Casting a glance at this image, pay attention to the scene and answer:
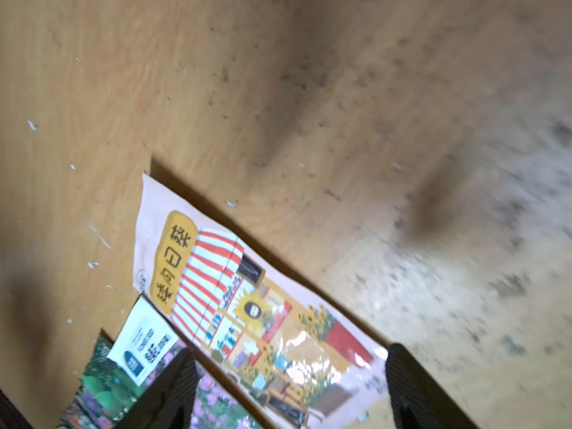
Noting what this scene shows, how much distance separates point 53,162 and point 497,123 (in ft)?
0.910

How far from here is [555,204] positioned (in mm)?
93

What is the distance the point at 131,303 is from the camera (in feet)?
0.793

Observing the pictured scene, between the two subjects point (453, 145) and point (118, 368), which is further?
point (118, 368)

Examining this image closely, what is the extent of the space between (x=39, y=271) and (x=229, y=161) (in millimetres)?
297

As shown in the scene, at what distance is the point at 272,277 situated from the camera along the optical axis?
0.157m

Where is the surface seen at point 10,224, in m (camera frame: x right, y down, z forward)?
(-0.288, 0.009, 0.290)

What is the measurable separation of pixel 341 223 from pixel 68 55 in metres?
0.186

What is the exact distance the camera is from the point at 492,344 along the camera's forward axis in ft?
0.391

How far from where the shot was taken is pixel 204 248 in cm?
17.1

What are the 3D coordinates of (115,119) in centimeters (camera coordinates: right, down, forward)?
(-10.3, -5.4, 16.6)

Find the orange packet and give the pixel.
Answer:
(255,312)

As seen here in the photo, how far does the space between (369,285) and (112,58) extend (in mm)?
175

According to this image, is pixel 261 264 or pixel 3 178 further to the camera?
pixel 3 178

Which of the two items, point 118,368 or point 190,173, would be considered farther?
point 118,368

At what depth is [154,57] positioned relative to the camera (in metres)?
0.138

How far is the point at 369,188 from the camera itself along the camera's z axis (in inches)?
4.59

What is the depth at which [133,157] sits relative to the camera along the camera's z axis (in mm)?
172
